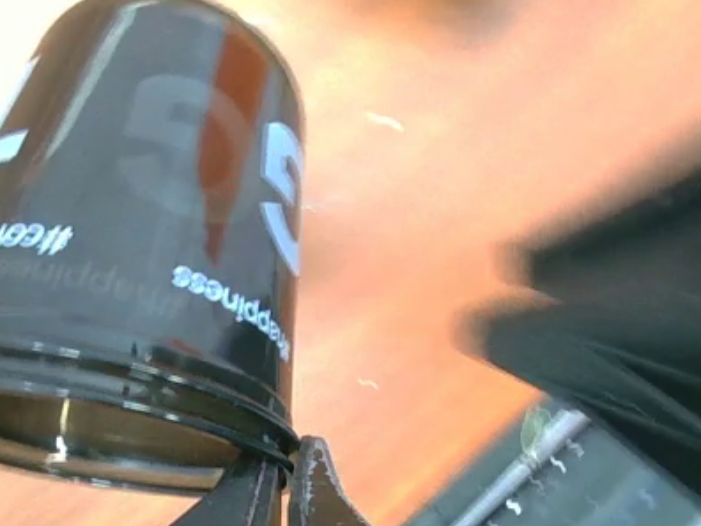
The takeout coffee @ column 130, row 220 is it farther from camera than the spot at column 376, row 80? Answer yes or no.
no
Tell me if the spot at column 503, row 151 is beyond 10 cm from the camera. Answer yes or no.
yes
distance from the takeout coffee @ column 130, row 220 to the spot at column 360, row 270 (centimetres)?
18.4 cm
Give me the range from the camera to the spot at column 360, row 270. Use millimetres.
295 mm
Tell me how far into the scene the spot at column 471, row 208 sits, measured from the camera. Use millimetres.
322 mm
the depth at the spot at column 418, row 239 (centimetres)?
30.9 cm
